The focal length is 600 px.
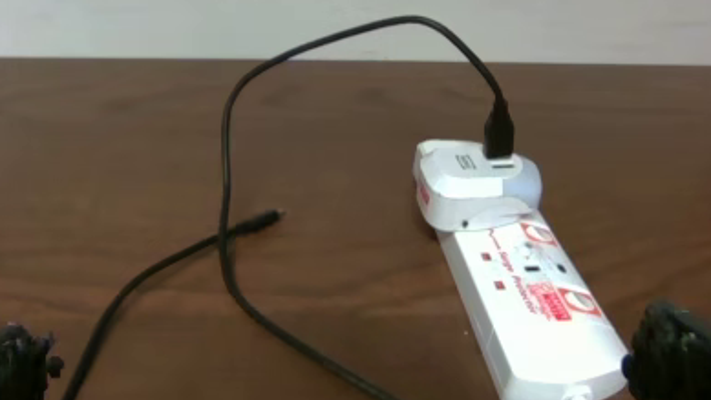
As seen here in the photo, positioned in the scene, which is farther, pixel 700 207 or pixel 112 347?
pixel 700 207

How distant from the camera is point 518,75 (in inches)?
23.68

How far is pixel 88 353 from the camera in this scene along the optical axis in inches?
11.46

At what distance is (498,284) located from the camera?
0.323 metres

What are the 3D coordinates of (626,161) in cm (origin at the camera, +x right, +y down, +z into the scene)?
(21.3, -3.1, 48.2)

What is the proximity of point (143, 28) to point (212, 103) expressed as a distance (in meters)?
0.127

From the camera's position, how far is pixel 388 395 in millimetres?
288

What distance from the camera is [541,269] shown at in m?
0.334

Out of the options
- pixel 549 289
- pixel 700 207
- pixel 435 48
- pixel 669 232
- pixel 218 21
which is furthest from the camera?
pixel 435 48

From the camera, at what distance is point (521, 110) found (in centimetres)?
54.2

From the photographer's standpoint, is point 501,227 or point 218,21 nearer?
point 501,227

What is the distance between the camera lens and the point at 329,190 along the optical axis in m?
0.420

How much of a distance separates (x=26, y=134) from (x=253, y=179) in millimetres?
194

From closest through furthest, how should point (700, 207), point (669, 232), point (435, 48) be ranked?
1. point (669, 232)
2. point (700, 207)
3. point (435, 48)

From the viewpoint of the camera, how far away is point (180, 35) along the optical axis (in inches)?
22.43

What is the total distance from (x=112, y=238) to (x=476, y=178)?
225mm

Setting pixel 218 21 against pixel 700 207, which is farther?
pixel 218 21

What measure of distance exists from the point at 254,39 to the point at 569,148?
31.1 cm

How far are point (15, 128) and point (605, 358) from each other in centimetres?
44.4

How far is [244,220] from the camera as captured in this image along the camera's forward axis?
38.7cm

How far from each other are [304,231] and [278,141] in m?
0.112

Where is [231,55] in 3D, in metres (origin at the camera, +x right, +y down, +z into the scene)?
(-0.126, -0.147, 0.586)

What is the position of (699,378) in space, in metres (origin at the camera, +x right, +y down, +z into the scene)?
(0.044, 0.023, 0.081)
